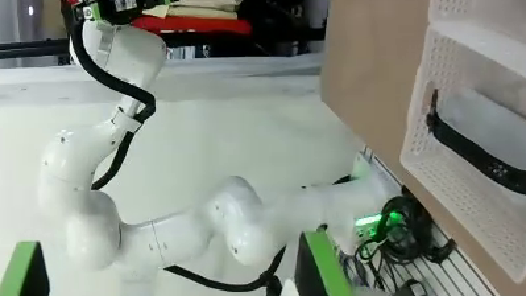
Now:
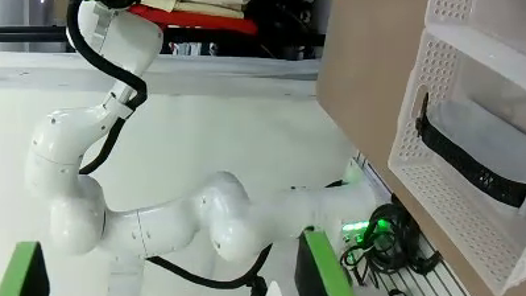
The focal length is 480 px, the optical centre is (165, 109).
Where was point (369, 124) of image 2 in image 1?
[376, 120]
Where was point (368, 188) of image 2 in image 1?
[377, 181]
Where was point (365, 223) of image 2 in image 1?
[377, 217]
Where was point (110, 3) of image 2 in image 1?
[114, 20]
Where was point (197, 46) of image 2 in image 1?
[191, 49]
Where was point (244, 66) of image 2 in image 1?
[240, 66]
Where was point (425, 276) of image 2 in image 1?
[440, 265]
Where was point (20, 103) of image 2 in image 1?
[20, 120]
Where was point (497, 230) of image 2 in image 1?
[512, 218]
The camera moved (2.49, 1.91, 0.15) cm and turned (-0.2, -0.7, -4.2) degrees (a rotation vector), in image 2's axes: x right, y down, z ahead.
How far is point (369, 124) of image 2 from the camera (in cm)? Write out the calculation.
Match in image 1: (376, 120)
Lens distortion: too large to triangulate
Estimated depth ≈ 83.5 cm
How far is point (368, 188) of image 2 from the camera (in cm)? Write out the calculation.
Match in image 1: (377, 181)
Lens distortion: too large to triangulate
Estimated depth ≈ 103.8 cm
